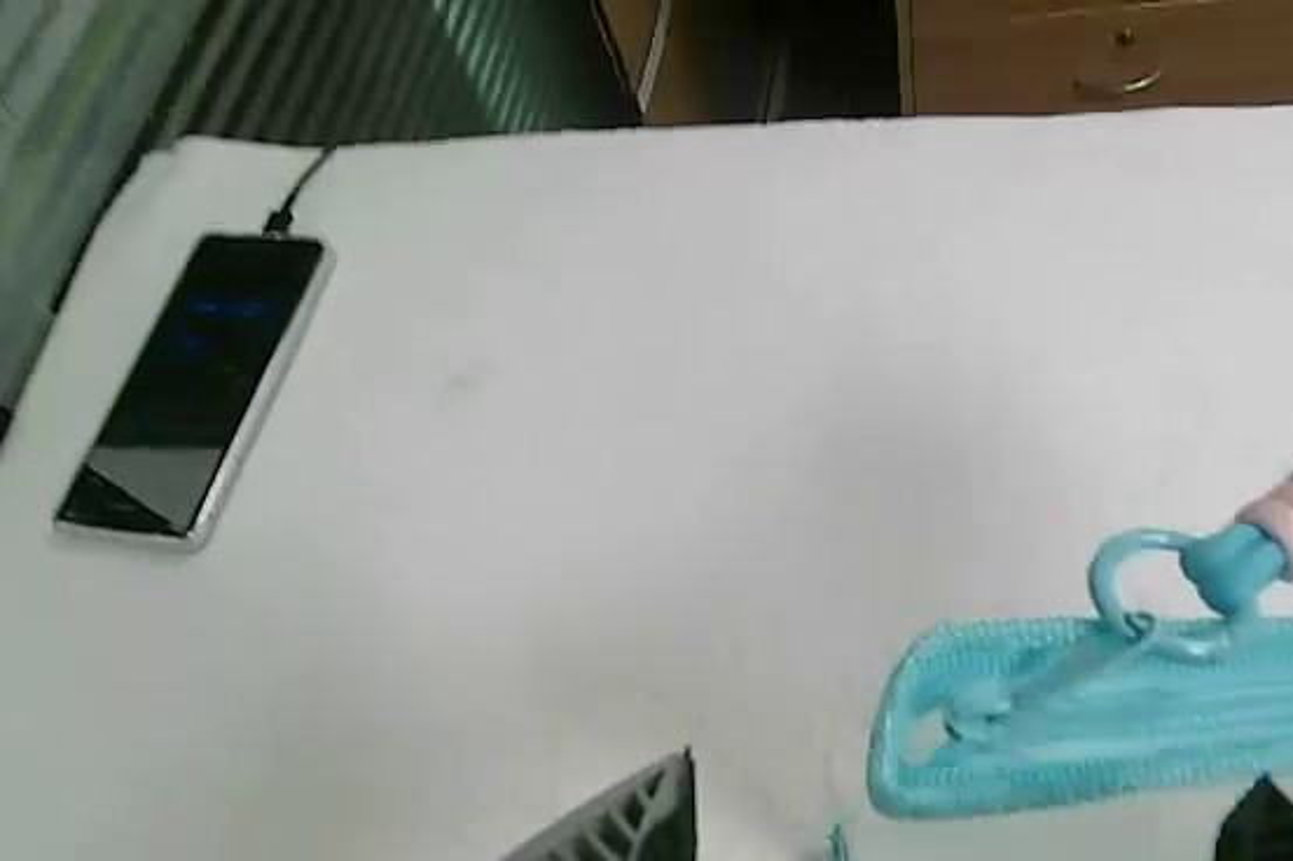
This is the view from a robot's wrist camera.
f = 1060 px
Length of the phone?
Approximately 14.6 cm.
